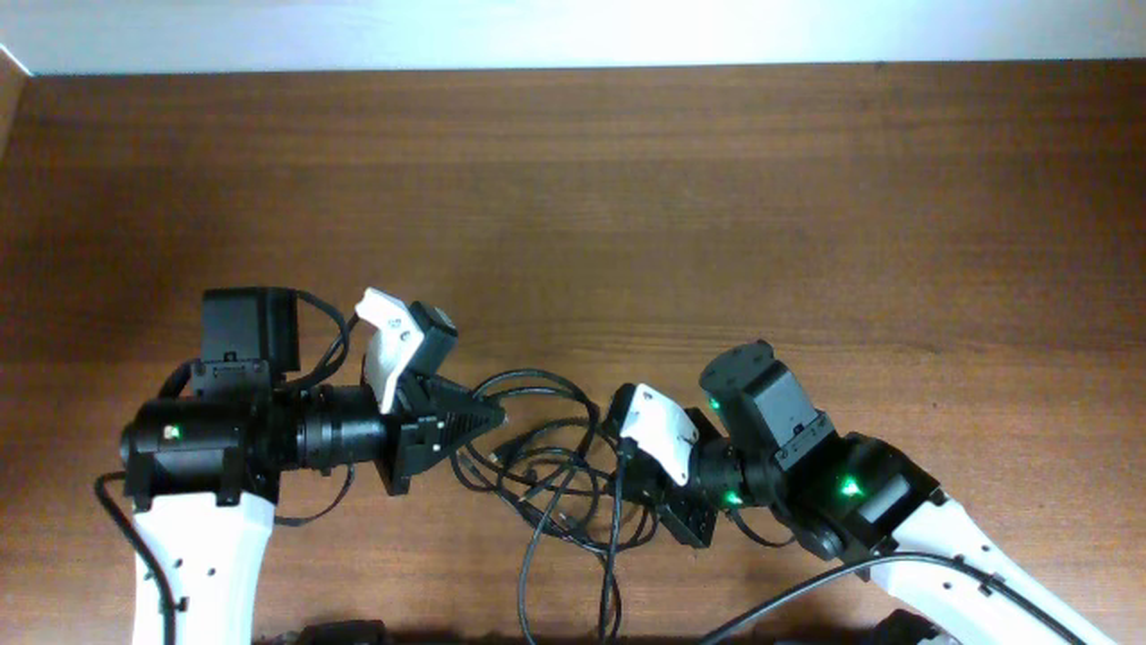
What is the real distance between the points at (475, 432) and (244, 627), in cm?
22.6
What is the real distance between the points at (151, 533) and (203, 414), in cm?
6.8
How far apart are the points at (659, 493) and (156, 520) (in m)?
0.369
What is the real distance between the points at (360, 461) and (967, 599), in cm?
40.1
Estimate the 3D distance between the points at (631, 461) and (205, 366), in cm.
35.0
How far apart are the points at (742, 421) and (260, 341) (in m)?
0.332
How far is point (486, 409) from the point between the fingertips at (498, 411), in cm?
1.9
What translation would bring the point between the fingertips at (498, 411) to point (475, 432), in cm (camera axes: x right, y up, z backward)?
-1.7, -1.5, 1.3
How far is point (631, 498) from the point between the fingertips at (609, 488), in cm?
2.6
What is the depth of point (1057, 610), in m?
0.460
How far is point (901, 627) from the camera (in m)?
0.694
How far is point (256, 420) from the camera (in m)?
0.478
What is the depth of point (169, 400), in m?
0.480
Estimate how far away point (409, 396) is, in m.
0.579
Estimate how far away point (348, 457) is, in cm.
57.4
